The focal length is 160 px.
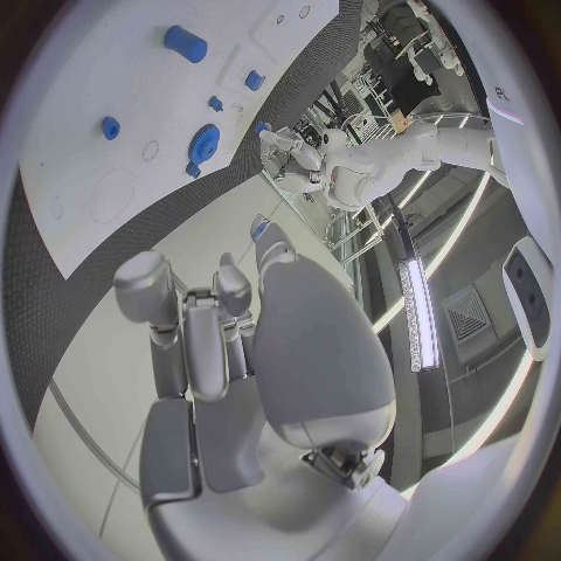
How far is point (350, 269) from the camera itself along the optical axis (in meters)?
2.427

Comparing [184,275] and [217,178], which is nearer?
[217,178]

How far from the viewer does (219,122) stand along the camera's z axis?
20.1cm

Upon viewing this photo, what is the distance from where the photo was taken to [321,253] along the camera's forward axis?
1.237 metres

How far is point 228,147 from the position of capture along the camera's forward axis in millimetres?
294

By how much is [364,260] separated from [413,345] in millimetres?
2422

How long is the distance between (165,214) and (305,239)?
104.2 centimetres

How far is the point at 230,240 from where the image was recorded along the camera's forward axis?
0.938 metres

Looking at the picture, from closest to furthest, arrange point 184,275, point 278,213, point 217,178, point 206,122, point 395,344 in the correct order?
point 206,122
point 217,178
point 184,275
point 278,213
point 395,344

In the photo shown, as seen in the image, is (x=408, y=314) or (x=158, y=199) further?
(x=408, y=314)

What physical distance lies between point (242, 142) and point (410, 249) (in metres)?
0.713

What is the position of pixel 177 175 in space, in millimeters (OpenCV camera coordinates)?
(-164, -139, 213)

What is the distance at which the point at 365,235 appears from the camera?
8.447 feet

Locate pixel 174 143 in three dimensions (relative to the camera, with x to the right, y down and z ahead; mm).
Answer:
(-135, -148, 157)

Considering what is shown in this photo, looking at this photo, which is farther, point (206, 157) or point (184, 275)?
point (184, 275)

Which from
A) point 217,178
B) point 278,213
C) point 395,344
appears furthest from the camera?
point 395,344

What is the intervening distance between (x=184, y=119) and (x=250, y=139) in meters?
0.264

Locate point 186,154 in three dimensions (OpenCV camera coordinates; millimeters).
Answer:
(-140, -158, 196)

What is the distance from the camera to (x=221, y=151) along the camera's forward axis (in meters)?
0.281

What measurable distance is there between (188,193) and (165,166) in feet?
0.414

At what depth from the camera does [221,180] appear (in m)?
0.407

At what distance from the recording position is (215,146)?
227mm

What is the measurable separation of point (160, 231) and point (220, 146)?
0.192 meters
